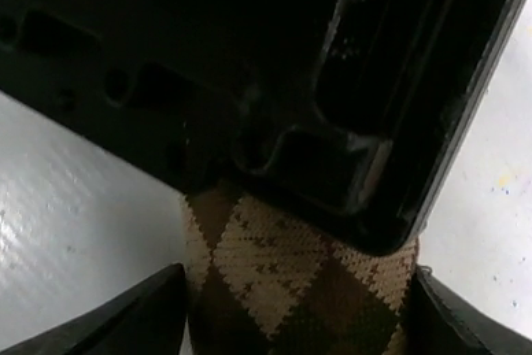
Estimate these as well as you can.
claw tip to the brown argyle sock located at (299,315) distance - 0.03 meters
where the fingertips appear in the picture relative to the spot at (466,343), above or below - above
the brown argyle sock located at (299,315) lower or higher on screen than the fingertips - lower
